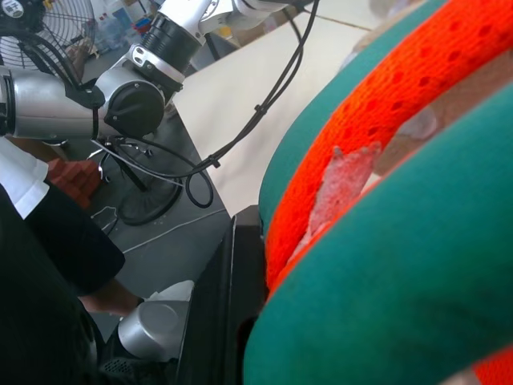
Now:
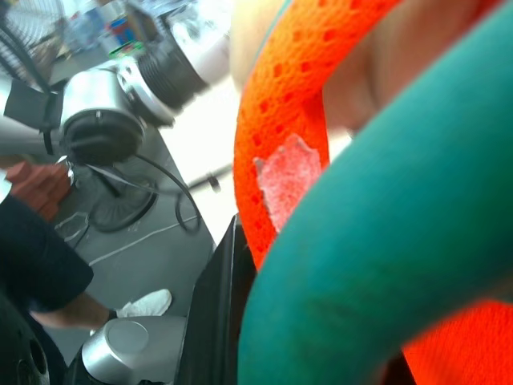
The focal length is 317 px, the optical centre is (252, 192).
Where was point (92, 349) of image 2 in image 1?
[127, 327]
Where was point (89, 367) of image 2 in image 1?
[125, 343]
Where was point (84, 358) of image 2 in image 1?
[120, 335]
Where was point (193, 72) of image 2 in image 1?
moved
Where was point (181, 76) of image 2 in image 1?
moved
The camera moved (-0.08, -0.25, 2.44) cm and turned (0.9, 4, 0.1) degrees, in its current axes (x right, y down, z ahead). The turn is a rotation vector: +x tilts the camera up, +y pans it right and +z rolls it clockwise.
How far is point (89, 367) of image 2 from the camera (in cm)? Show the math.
Match in image 1: (125, 343)
Lens distortion: small
With the camera's turn undone = (125, 343) rotated by (-0.9, -4, -0.1) degrees = (98, 354)
Parallax in y = 354 - 367 = -13 px
Pixels from centre = 354 - 192 = 162 px
Depth = (focal length * move down - pixels from centre * move ahead) / parallax = (317 * (-0.25) - 162 * 2.44) / (-13) = (-79.25 - 395.28) / (-13) = -474.53 / (-13) = 36.5 cm
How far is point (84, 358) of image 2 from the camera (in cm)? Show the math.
Match in image 1: (120, 335)
Lens distortion: small
With the camera's turn undone = (120, 335) rotated by (-0.9, -4, -0.1) degrees = (92, 346)
Parallax in y = 346 - 358 = -12 px
Pixels from centre = 346 - 192 = 154 px
Depth = (focal length * move down - pixels from centre * move ahead) / parallax = (317 * (-0.25) - 154 * 2.44) / (-12) = (-79.25 - 375.76) / (-12) = -455.01 / (-12) = 37.9 cm
